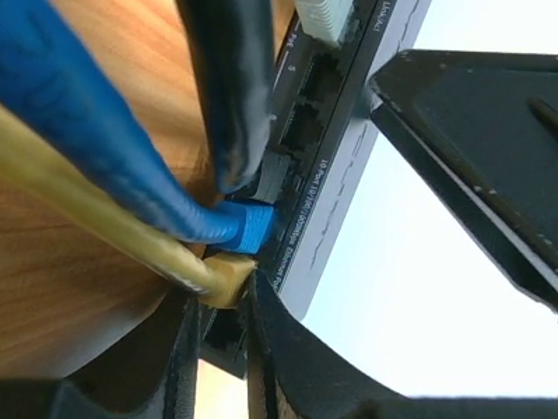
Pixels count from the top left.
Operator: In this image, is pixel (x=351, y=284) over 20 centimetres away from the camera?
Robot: Yep
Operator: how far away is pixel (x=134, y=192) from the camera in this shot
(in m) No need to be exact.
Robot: 0.07 metres or so.
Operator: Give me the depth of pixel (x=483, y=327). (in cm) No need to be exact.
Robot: Approximately 54 centimetres.
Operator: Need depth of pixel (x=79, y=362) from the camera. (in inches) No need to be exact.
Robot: Its depth is about 4 inches.
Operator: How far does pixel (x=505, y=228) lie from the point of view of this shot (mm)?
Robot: Approximately 130 millimetres.
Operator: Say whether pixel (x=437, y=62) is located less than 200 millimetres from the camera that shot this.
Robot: Yep
